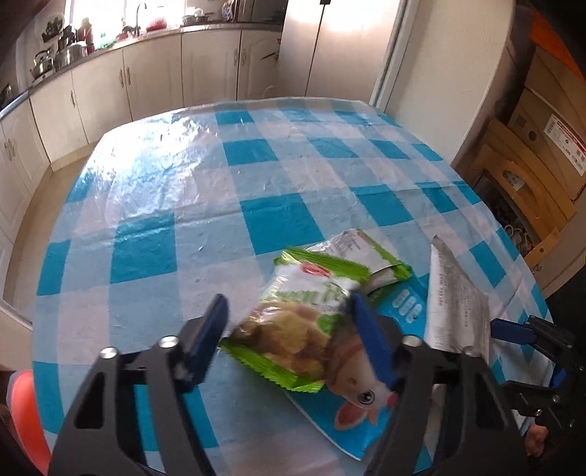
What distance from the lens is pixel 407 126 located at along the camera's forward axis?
16.09 inches

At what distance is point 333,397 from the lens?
0.331 ft

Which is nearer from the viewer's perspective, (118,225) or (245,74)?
(118,225)

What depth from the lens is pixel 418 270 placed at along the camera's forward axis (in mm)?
168

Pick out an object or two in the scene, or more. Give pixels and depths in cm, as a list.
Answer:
- cartoon animal [357,399]: 9.5 cm
- checked tablecloth [183,190]: 18.8 cm
- green snack packet [293,322]: 10.5 cm

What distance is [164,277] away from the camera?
5.26 inches

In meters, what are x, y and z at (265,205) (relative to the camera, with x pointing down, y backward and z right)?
(-0.028, -0.189, -0.021)

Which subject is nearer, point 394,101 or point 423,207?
point 423,207

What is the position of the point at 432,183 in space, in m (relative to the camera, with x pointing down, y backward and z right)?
(-0.080, -0.271, 0.206)

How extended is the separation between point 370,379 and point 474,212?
11.87 inches

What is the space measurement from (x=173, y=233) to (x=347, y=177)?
0.600 feet

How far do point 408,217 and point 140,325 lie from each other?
0.821 ft

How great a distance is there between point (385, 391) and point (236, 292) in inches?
4.25

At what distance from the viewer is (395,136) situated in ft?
1.174

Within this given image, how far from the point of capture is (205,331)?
0.081 metres

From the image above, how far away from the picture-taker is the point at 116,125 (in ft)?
3.609

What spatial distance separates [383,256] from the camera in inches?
5.79
